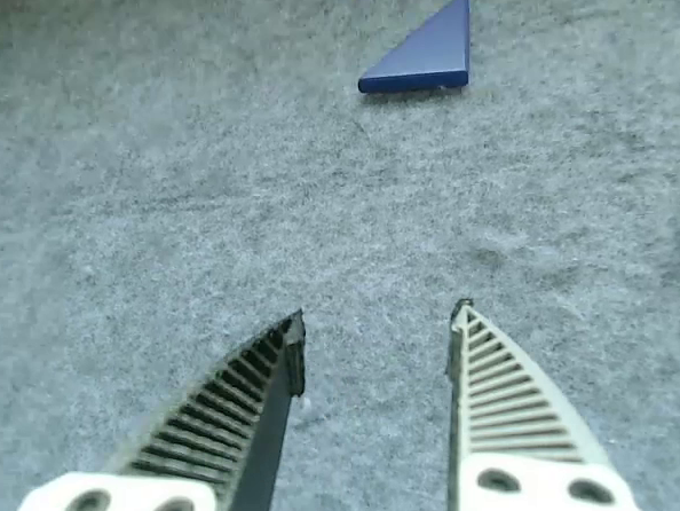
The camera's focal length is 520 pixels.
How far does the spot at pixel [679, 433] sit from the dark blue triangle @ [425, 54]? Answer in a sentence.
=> The spot at pixel [679, 433] lies at a distance from the dark blue triangle @ [425, 54] of about 168mm.
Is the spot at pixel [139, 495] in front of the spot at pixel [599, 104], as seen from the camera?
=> Yes
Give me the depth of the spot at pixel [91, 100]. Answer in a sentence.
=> The camera sees the spot at pixel [91, 100] at a depth of 290mm.
